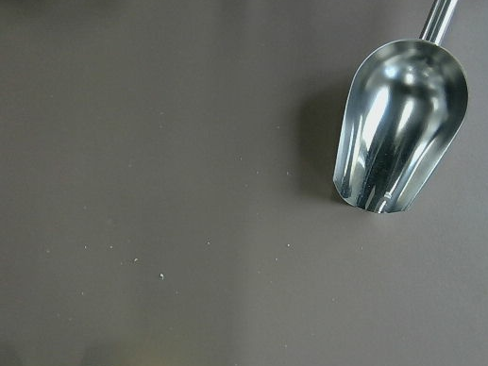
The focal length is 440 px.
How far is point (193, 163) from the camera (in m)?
0.392
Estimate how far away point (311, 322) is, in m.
0.384
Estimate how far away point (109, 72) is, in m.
0.397
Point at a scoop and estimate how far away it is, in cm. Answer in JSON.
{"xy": [408, 95], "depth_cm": 38.5}
